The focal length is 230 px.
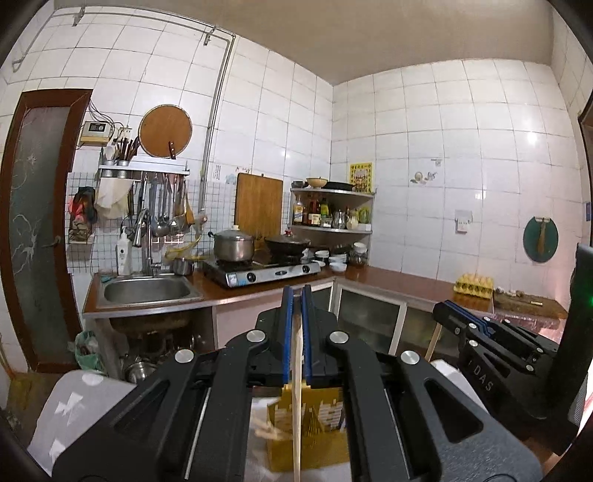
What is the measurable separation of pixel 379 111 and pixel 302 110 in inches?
30.05

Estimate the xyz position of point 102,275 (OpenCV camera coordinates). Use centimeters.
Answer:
(-111.9, 22.5, 95.0)

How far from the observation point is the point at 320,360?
2.69 inches

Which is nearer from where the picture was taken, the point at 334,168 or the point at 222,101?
the point at 222,101

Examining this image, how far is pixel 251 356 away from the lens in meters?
0.069

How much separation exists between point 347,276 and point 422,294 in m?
0.584

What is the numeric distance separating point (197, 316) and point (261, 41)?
2.221 meters

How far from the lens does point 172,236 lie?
1309mm

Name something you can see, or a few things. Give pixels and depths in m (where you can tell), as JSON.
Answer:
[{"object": "pale chopstick", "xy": [295, 415]}, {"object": "dark wok", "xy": [287, 244], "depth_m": 1.496}, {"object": "steel pot", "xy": [233, 247], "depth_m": 1.253}]

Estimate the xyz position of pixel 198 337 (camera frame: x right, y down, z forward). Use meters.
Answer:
(-0.567, 0.585, 1.143)

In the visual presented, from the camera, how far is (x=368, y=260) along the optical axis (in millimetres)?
2044

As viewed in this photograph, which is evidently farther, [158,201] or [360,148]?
[360,148]

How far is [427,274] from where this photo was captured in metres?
1.639

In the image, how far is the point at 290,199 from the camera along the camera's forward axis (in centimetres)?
202.6

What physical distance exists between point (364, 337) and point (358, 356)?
64.26 inches

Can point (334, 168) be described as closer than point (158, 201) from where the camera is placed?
No

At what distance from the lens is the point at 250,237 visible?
4.267ft

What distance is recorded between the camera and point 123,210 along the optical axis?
1009 mm
